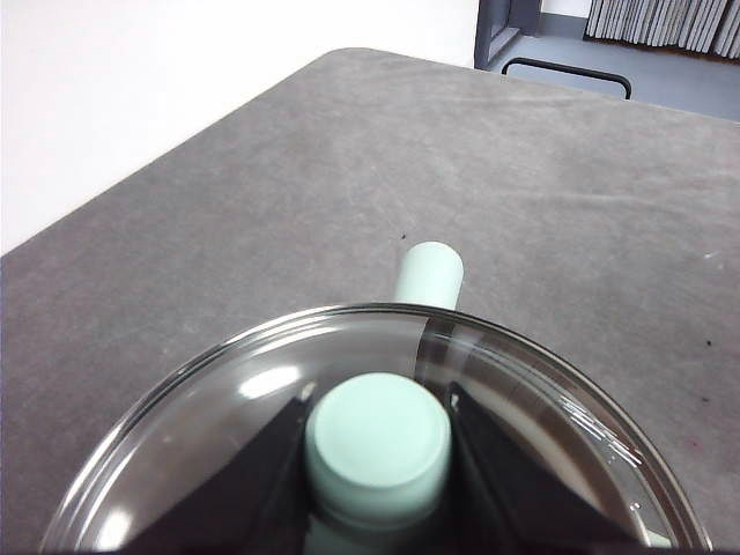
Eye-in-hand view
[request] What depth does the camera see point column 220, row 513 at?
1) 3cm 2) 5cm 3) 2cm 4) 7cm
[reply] 4
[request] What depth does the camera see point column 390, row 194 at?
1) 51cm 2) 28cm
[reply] 1
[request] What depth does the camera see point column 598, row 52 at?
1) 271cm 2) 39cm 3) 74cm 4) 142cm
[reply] 1
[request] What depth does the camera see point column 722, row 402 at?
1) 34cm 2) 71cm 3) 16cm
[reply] 1
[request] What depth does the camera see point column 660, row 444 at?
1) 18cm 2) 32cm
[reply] 2
